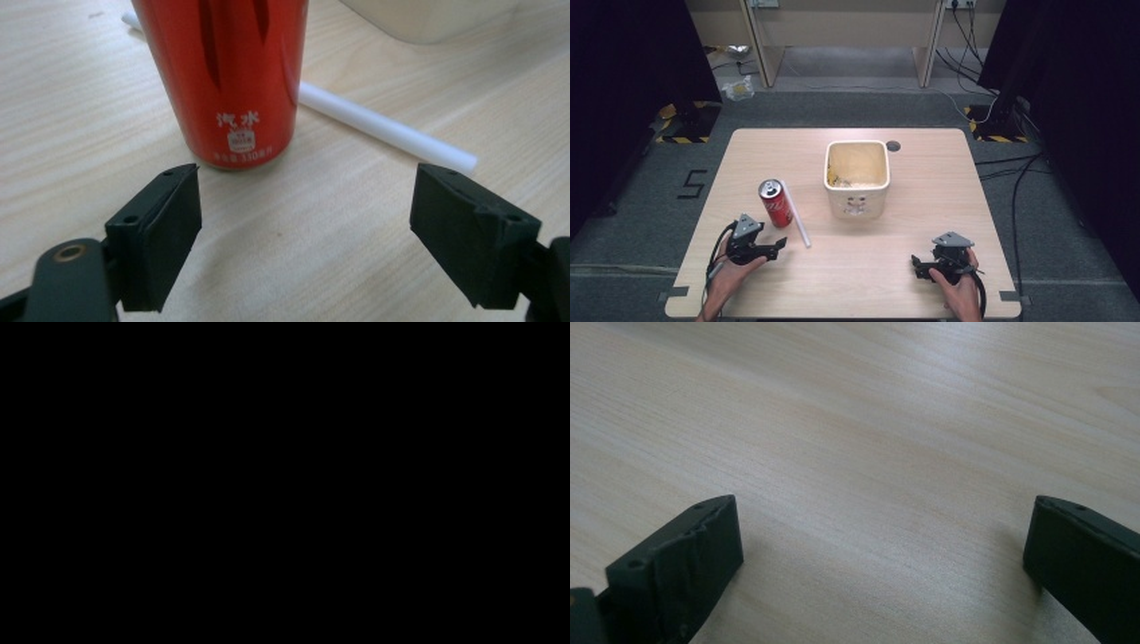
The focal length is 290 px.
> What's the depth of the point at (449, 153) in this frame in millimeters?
143
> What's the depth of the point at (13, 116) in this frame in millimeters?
155
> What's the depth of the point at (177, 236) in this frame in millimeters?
80
